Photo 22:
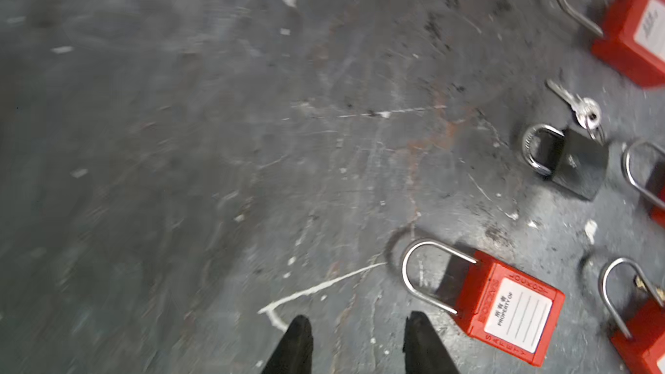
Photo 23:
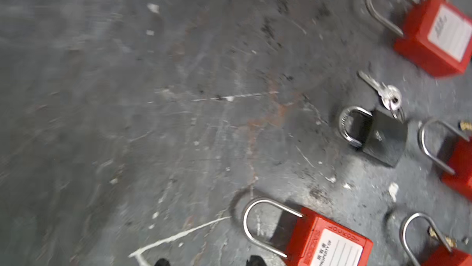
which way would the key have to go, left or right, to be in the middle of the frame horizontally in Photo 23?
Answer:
Left
